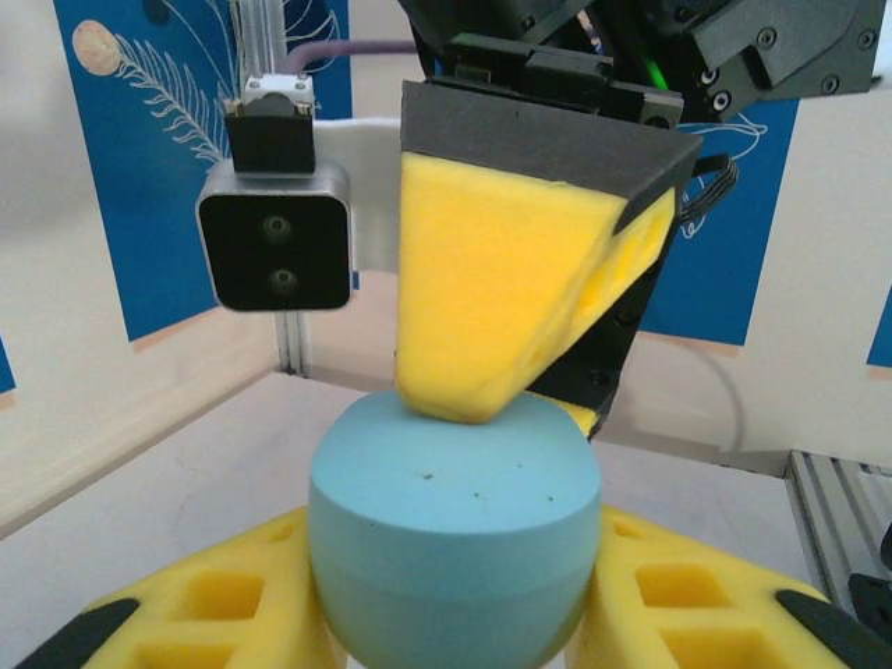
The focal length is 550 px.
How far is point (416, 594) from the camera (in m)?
0.060
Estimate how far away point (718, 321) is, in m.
0.654
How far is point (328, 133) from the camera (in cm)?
16.0
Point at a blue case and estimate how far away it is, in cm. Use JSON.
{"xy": [456, 535], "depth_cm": 5.9}
